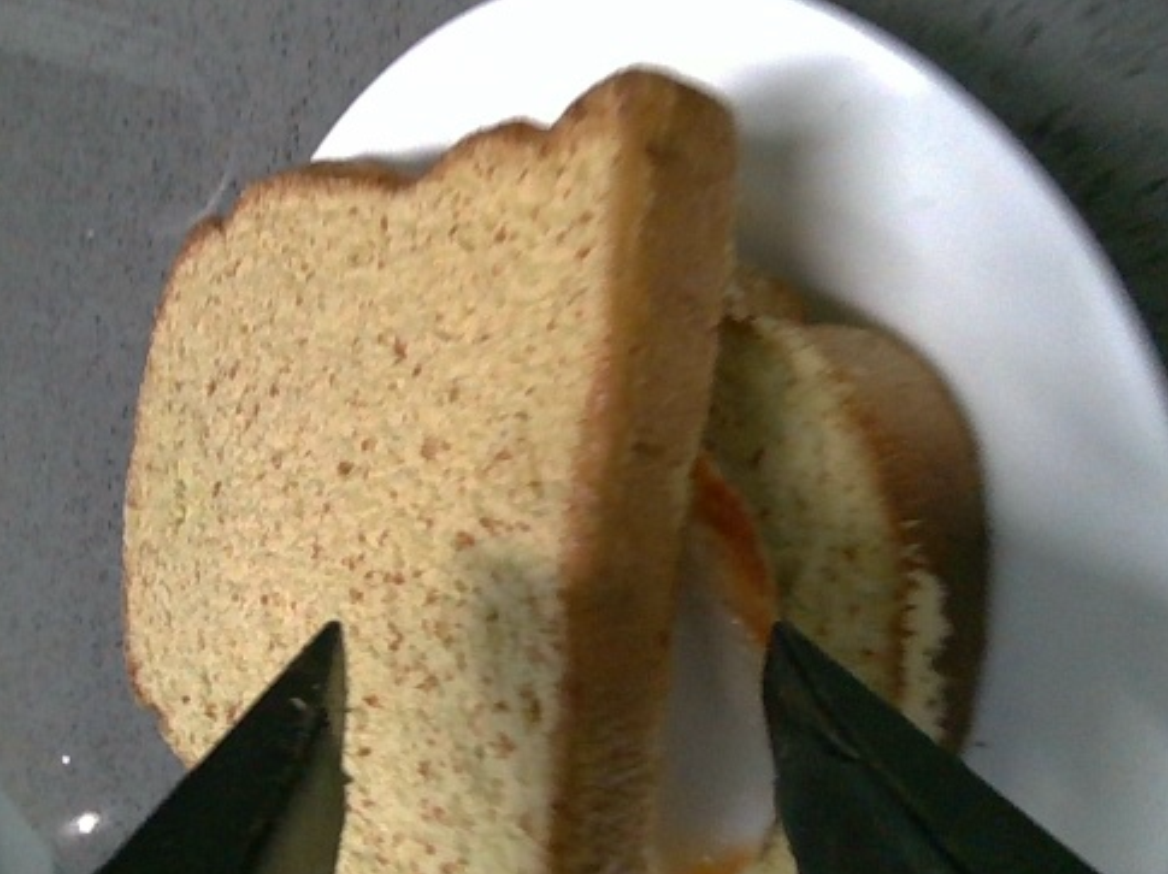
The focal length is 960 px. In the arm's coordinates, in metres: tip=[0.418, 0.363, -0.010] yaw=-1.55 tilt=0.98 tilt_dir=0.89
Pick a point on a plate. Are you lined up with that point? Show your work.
Plate: pixel (892, 198)
Where the gripper would land if it went straight down: (559, 643)
Error right in the picture ~ 0.019 m
Error up in the picture ~ 0.053 m
Picture right, in the arm's axes = (cos(yaw), sin(yaw)) = (cos(-1.55), sin(-1.55)) = (0.021, -1.000)
Picture up, in the arm's axes = (-sin(yaw), cos(yaw)) = (1.000, 0.021)
Move = error right * picture right + error up * picture up = 0.019 * (0.021, -1.000) + 0.053 * (1.000, 0.021) = (0.053, -0.018) m
Goal = tip + move = (0.418, 0.363) + (0.053, -0.018) = (0.471, 0.345) m
Distance to move = sqrt(0.053**2 + (-0.018)**2) = 0.056 m
Lined up (within 0.02 m)? 0.056 >= 0.02, so no
